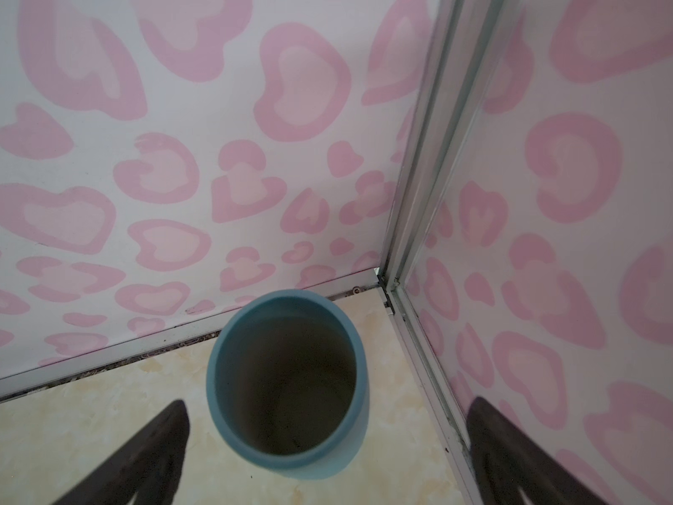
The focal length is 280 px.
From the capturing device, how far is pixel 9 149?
161mm

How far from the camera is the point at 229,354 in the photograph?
0.14 meters

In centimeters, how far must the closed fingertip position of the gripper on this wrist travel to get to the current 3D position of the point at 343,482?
24.2

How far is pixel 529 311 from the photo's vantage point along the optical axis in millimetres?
223

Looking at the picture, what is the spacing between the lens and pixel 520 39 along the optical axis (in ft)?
0.57

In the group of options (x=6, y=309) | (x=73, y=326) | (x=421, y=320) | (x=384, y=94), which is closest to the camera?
(x=384, y=94)

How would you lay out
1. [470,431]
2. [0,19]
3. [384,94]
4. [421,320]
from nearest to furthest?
[470,431] → [0,19] → [384,94] → [421,320]

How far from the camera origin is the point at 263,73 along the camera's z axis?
6.87 inches

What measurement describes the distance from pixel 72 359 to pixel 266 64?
0.40 metres

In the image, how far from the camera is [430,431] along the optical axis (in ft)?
0.98

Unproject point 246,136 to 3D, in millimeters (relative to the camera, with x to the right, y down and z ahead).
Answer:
(-66, -79, 203)

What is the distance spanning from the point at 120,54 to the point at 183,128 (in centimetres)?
4.6

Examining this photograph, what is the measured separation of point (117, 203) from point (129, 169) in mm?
34

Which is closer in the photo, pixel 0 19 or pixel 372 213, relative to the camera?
pixel 0 19

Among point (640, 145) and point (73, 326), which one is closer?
point (640, 145)

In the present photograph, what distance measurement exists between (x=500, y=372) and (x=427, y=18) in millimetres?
282

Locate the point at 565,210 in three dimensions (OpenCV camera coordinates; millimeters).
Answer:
(138, -24, 177)

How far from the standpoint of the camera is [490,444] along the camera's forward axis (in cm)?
8.1

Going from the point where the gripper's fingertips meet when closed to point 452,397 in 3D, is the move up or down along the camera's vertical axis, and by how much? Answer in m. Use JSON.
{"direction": "down", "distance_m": 0.109}

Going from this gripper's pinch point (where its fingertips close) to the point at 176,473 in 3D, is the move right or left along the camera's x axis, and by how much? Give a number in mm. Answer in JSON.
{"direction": "left", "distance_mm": 44}

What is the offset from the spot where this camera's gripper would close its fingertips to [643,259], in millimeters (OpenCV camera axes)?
(158, -48, 53)

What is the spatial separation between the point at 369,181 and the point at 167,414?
23.9cm

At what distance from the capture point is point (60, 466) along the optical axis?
0.905 ft

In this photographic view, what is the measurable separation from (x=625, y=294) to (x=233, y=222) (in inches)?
10.93

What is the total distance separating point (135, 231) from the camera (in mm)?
234

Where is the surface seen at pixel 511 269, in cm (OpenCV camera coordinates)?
(13.8, 1.3, 23.1)

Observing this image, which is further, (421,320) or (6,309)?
(421,320)
